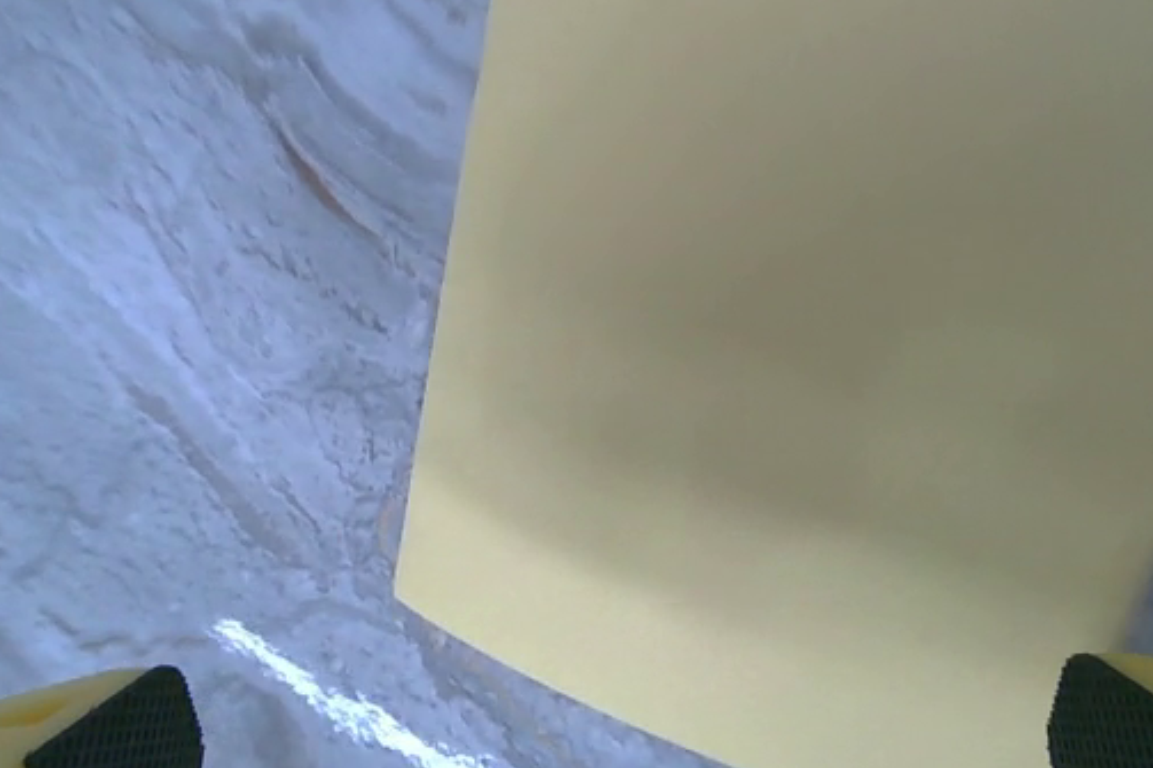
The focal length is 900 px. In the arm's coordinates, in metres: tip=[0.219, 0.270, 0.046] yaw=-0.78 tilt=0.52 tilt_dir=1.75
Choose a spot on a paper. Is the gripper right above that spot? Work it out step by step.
Paper: pixel (899, 140)
Spot straight below the gripper: (723, 591)
Gap right in the image ≈ 0.022 m
Gap up in the image ≈ 0.059 m
Image right, in the arm's axes = (cos(yaw), sin(yaw)) = (cos(-0.78), sin(-0.78)) = (0.711, -0.703)
Image up, in the arm's axes = (-sin(yaw), cos(yaw)) = (0.703, 0.711)
Move = gap right × image right + gap up × image up = 0.022 × (0.711, -0.703) + 0.059 × (0.703, 0.711) = (0.057, 0.026) m
Goal = tip + move = (0.219, 0.270) + (0.057, 0.026) = (0.276, 0.296) m
Length of the move = √(0.057² + 0.026²) = 0.063 m
Lined up (within 0.02 m)? 0.063 ≥ 0.02, so no
